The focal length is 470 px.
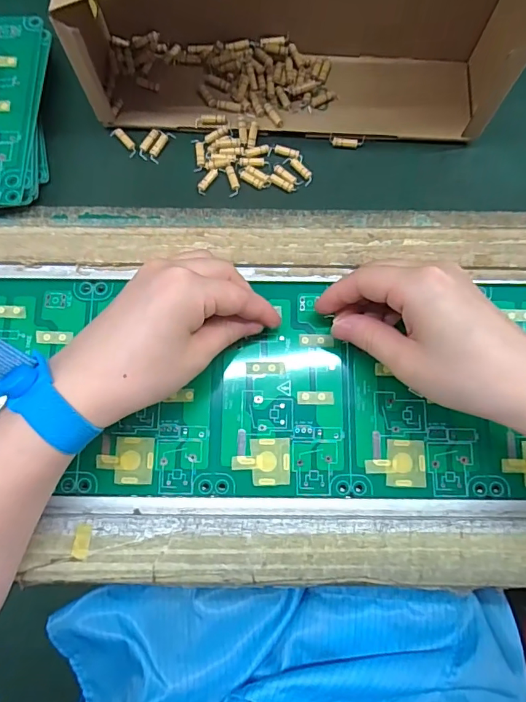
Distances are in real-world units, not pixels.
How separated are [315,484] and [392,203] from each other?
0.628 feet

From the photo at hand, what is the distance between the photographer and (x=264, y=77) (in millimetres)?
322

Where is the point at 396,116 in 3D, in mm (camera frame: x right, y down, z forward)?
(92, -161, 322)

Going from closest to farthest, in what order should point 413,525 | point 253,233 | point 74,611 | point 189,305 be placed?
1. point 189,305
2. point 413,525
3. point 253,233
4. point 74,611

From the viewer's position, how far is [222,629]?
0.397 meters

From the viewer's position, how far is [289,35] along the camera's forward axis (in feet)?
1.054

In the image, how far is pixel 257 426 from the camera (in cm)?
29.6

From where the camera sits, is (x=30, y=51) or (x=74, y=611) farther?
(x=74, y=611)

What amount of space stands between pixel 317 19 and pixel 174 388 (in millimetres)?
268

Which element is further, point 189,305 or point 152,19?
point 152,19

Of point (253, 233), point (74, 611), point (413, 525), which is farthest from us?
point (74, 611)

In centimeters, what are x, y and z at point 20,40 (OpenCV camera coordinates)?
(-16.5, -21.1, 31.8)

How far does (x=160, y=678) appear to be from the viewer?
0.384 meters

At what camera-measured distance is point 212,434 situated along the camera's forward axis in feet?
0.967

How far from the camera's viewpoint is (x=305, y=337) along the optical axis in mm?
308

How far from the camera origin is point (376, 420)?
298 millimetres

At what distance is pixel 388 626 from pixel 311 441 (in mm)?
220

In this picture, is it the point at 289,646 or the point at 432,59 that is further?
the point at 289,646

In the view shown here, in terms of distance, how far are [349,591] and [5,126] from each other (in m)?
0.448

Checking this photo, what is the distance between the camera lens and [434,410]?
11.74 inches

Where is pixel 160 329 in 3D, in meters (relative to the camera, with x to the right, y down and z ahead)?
(-0.051, -0.011, 0.232)

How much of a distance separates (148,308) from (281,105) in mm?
186

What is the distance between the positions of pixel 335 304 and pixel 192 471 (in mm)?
135
